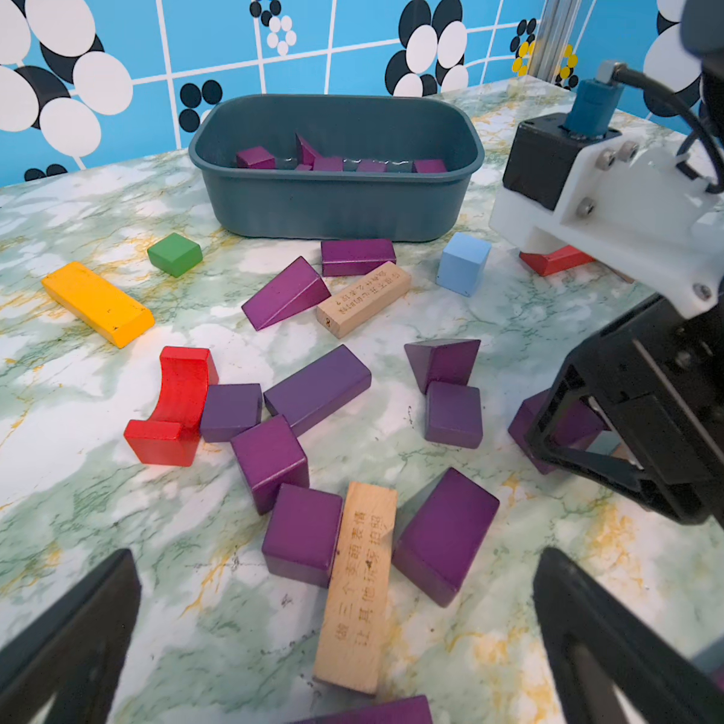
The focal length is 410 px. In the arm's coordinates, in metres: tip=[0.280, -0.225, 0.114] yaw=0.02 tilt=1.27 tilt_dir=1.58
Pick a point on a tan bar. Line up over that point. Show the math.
Tan bar: pixel (358, 583)
Going straight down, the gripper lands at: (325, 654)
Gap right in the picture ≈ 0.013 m
Gap up in the picture ≈ 0.023 m
Picture right, in the arm's axes = (cos(yaw), sin(yaw)) = (cos(0.02), sin(0.02)) = (1.000, 0.020)
Picture up, in the arm's axes = (-sin(yaw), cos(yaw)) = (-0.020, 1.000)
Move = gap right × picture right + gap up × picture up = 0.013 × (1.000, 0.020) + 0.023 × (-0.020, 1.000) = (0.013, 0.023) m
Target = tip + move = (0.280, -0.225) + (0.013, 0.023) = (0.293, -0.202) m
Length of the move = √(0.013² + 0.023²) = 0.026 m
Lined up before moving (within 0.02 m)? 0.026 ≥ 0.02, so no
